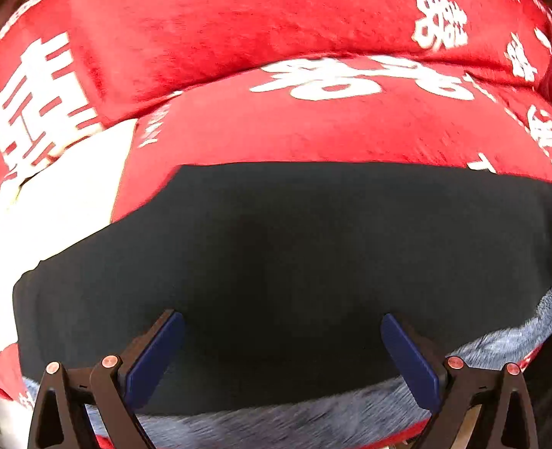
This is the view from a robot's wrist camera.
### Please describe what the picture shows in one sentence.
A black piece of fabric with a mottled grey-blue border lies on a red surface bearing white characters, with two gripper fingers with blue pads at the lower edge of the view.

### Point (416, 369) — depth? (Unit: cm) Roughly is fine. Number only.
6

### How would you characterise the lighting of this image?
Bright, with a washed-out area at left

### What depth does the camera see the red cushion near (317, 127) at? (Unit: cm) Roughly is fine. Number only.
23

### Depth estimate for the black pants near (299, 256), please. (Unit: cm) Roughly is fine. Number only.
12

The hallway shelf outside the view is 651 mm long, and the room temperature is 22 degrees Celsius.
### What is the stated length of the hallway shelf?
The stated length of the hallway shelf is 651 mm.

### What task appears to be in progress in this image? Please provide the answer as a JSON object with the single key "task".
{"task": "handling or folding a dark piece of fabric"}

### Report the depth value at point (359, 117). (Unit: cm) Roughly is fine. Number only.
23

